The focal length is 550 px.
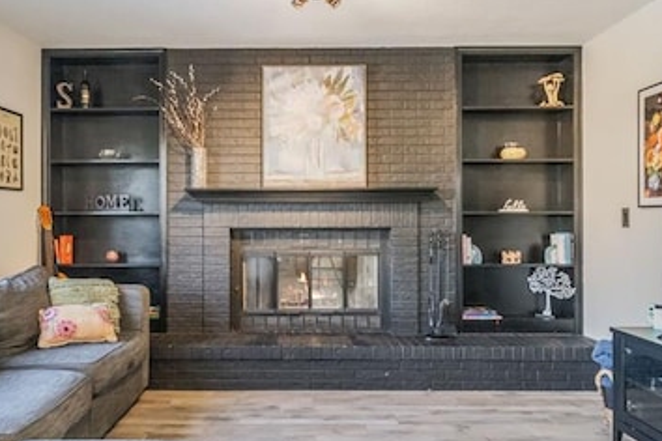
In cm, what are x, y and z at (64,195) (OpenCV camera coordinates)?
(-219, -21, 436)

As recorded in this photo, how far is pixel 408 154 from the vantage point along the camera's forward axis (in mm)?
4247

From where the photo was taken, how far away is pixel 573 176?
4352 millimetres

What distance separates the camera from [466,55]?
14.1 feet

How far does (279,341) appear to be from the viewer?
12.7 feet

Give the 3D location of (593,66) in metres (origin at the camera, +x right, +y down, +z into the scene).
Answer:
(1.91, -1.13, 4.15)

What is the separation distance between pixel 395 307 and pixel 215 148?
182cm

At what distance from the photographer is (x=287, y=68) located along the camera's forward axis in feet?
13.6

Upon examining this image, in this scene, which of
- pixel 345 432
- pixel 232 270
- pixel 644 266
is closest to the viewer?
pixel 345 432

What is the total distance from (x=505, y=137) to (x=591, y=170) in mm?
682

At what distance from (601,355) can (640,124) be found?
1.48 meters

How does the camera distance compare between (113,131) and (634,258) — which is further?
(113,131)

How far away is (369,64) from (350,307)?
1.87 metres

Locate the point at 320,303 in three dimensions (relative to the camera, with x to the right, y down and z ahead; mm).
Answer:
(-91, 639, 4283)

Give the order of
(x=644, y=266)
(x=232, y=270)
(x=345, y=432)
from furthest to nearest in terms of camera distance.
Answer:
1. (x=232, y=270)
2. (x=644, y=266)
3. (x=345, y=432)

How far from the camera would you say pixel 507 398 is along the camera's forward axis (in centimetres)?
361

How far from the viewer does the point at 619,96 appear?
12.6 ft

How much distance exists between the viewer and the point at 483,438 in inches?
116

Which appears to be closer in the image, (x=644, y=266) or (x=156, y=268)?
(x=644, y=266)

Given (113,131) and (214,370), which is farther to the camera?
(113,131)

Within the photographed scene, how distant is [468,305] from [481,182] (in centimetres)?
99

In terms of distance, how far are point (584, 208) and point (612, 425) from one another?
1.83 metres

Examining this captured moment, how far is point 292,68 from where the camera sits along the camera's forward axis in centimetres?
416
